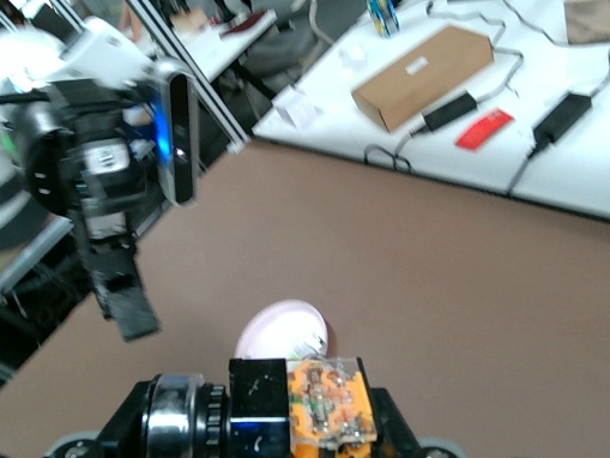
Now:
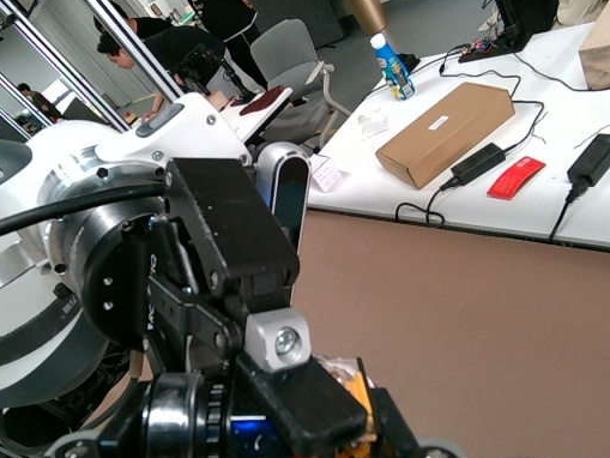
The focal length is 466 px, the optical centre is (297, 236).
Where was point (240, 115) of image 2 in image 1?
[219, 37]
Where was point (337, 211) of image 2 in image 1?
[308, 149]
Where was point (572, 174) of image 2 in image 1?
[537, 131]
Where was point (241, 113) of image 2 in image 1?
[221, 35]
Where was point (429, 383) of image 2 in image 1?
[376, 322]
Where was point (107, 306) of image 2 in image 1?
moved
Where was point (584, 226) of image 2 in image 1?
[540, 183]
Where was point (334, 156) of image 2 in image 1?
[311, 91]
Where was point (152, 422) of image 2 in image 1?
moved
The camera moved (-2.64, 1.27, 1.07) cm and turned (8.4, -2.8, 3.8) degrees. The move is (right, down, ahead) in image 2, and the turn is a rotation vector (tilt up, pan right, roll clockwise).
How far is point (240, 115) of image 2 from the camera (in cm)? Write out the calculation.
In image 1: (219, 37)
Lens distortion: small
Without the rotation = (219, 37) rotated by (-8.4, 2.8, -3.8) degrees = (235, 119)
Shift in x = 235 - 240 = -5 px, too small to triangulate
Depth ~ 234.3 cm
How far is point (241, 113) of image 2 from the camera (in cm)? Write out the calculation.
In image 1: (221, 35)
Lens distortion: small
Without the rotation = (221, 35) rotated by (-8.4, 2.8, -3.8) degrees = (237, 117)
Shift in x = 237 - 241 = -4 px, too small to triangulate
Depth ~ 234.3 cm
